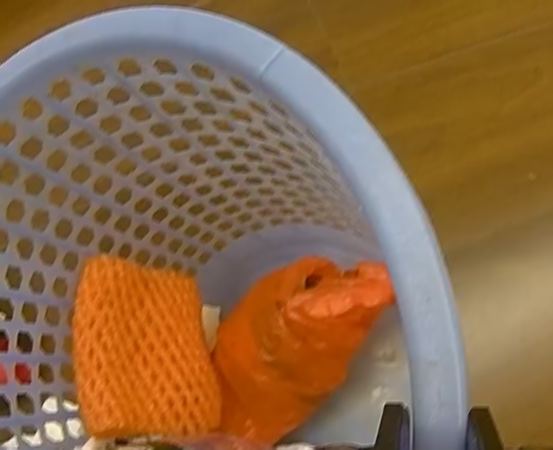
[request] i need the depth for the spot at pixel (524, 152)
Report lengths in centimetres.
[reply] 38.3 centimetres
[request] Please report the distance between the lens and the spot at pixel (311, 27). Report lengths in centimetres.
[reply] 45.2 centimetres
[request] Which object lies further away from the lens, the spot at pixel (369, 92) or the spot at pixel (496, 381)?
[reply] The spot at pixel (369, 92)
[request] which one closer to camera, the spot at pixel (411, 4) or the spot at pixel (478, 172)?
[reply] The spot at pixel (478, 172)
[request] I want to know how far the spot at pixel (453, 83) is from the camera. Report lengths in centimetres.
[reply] 41.1 centimetres
